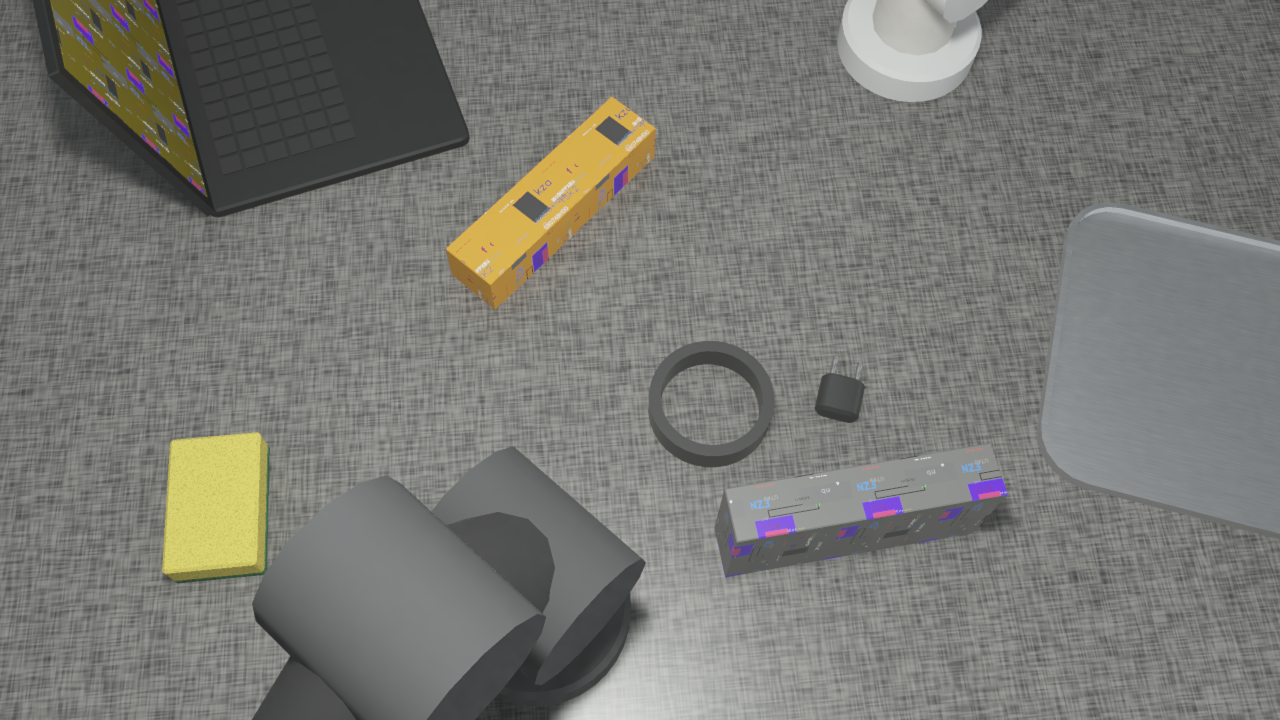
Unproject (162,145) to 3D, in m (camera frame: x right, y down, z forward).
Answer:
(-0.363, -0.163, 0.909)

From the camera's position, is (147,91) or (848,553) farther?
(147,91)

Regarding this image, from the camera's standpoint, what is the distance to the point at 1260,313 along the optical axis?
3.128 feet

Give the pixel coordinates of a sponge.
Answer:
(217,508)

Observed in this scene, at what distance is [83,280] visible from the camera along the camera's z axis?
94.8 centimetres

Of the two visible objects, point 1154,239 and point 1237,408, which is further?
point 1154,239

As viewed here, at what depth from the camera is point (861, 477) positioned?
2.613ft

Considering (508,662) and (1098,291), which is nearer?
(508,662)

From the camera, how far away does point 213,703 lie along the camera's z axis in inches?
31.99

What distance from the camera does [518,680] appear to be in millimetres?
789

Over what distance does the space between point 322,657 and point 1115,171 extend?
77.3 cm

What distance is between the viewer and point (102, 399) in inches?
35.64

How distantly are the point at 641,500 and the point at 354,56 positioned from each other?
18.37 inches

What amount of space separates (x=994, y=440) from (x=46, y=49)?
72.1cm

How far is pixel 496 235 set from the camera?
92.4 centimetres

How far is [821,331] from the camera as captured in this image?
94.2cm

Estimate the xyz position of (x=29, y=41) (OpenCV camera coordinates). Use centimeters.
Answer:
(-53.4, -27.9, 104.7)

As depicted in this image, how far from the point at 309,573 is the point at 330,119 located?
1.792 feet
